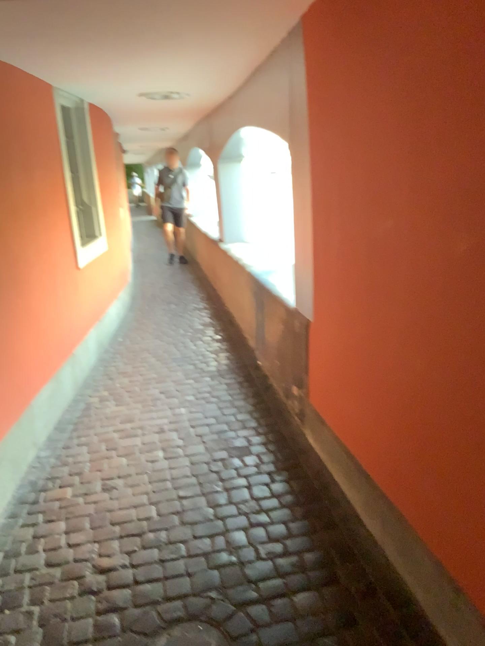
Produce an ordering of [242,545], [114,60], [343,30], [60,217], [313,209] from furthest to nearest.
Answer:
1. [60,217]
2. [114,60]
3. [313,209]
4. [242,545]
5. [343,30]

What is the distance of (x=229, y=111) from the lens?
15.4 ft

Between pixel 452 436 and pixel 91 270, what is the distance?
3375 mm

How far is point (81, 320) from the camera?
390 centimetres

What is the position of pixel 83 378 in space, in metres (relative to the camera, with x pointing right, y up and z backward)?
(-1.11, -0.40, -3.77)

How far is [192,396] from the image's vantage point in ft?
11.4

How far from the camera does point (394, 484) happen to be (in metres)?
1.88

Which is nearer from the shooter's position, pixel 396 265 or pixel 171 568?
pixel 396 265

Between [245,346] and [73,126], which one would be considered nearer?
[73,126]

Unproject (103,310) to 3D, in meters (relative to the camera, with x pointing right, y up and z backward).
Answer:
(-1.22, 0.09, -4.74)

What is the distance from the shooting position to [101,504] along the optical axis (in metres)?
2.38

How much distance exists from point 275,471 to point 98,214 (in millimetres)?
2999

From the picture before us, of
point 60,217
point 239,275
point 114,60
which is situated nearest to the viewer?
point 114,60

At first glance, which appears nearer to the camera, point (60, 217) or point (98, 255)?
point (60, 217)

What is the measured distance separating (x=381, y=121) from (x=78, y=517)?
1947mm

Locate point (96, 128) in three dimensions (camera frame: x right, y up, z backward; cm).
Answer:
(-129, 168, -474)

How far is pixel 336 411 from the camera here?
7.92ft

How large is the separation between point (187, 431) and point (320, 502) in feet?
3.14

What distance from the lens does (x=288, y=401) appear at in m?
3.18

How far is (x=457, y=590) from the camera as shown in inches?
60.5

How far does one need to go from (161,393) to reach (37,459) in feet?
3.19

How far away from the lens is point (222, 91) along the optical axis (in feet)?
13.4

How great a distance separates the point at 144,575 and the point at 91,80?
293 centimetres
